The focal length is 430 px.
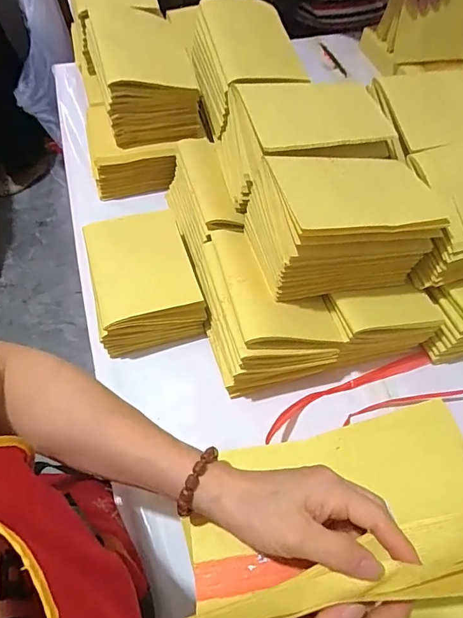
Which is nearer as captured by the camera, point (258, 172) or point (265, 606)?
point (265, 606)

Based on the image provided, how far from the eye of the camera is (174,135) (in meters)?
0.622

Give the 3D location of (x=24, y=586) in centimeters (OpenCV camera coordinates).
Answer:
(-9.7, 13.0, 20.1)

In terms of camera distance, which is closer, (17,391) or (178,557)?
(17,391)

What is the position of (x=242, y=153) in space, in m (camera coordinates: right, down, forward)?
(0.012, -0.177, 0.487)

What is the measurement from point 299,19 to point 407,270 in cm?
77.3

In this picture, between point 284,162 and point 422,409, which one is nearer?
point 422,409

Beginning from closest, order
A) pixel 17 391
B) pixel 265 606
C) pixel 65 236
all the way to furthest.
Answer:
pixel 265 606 < pixel 17 391 < pixel 65 236

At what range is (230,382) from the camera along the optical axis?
47.5 centimetres

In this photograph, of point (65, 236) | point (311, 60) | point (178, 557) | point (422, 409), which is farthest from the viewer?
point (65, 236)

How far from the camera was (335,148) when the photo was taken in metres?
0.452

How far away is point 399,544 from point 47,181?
211.4cm

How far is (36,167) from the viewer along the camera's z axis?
206.9cm

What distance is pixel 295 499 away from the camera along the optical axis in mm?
268

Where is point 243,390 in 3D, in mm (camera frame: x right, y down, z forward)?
(14, 94, 493)

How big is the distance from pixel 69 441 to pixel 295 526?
0.535 ft

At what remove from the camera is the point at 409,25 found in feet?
2.595

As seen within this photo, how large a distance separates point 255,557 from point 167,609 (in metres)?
0.149

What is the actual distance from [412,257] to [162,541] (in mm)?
380

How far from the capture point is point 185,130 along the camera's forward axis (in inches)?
24.36

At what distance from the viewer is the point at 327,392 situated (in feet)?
1.652

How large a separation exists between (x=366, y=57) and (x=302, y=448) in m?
0.879

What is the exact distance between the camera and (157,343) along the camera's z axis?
0.520m
